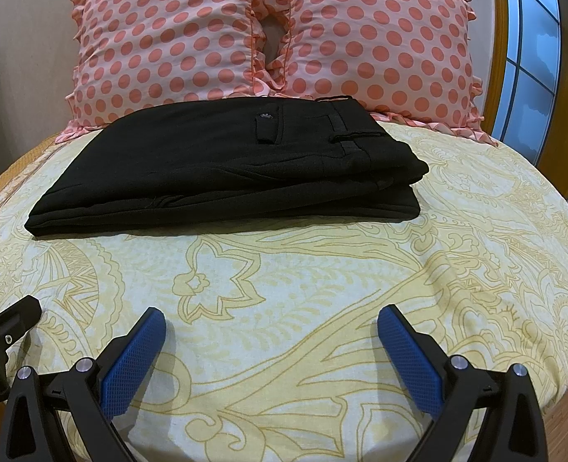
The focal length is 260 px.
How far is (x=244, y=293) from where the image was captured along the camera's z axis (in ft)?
0.39

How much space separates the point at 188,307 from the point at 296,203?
8.2 cm

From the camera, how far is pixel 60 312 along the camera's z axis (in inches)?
3.78

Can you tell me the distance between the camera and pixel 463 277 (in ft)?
0.40

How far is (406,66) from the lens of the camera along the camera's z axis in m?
0.32

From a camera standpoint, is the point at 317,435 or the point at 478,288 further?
the point at 478,288

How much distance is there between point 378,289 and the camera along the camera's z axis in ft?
0.40

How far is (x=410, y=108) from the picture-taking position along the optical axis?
36.5 cm

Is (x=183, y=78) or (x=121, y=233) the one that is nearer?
(x=121, y=233)

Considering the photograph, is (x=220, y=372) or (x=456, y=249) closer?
(x=220, y=372)

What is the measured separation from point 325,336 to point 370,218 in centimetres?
9.3

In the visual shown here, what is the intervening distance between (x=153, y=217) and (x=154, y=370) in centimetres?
9.5

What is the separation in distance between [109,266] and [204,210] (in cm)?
6.9

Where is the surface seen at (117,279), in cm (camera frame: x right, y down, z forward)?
(-9.3, 2.7, 11.9)

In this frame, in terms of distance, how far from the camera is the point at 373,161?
144mm

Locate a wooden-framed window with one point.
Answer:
(529, 63)

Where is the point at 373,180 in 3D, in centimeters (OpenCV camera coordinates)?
(5.6, -3.1, 15.0)

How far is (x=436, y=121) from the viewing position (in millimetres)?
373
